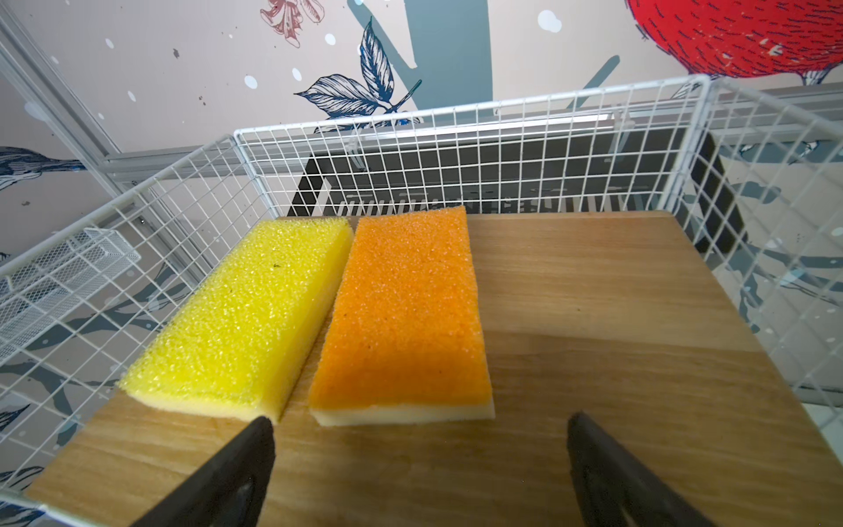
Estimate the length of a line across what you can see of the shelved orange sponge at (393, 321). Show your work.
True size ≈ 6.6 cm
Edges: (329, 329), (478, 312)
Size in pixels = √((478 − 329)² + (329 − 312)²) = 150 px
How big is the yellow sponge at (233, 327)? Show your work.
True size ≈ 11.3 cm
Edges: (193, 413), (284, 220)
Size in pixels = √((284 − 193)² + (413 − 220)²) = 213 px
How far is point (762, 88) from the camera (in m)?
0.279
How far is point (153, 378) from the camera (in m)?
0.127
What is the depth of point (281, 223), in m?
0.201
